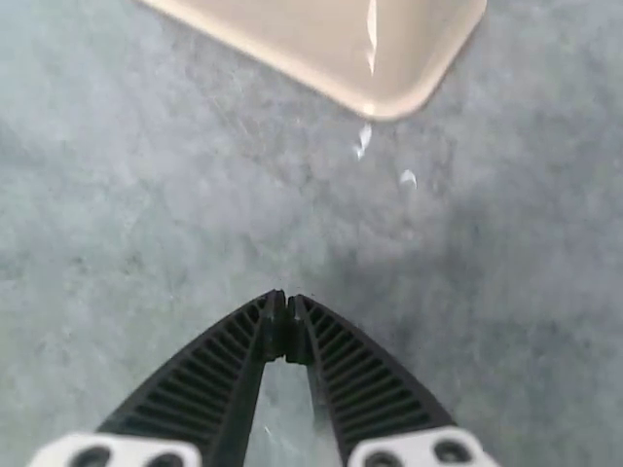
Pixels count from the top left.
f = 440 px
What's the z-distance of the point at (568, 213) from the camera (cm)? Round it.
15 centimeters

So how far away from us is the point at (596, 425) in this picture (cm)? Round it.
13 centimeters

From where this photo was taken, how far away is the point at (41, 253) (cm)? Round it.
16 centimeters

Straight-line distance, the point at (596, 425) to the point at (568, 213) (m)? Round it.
0.07 meters

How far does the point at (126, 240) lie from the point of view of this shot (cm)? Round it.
16 centimeters

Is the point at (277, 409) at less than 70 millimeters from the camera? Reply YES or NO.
NO

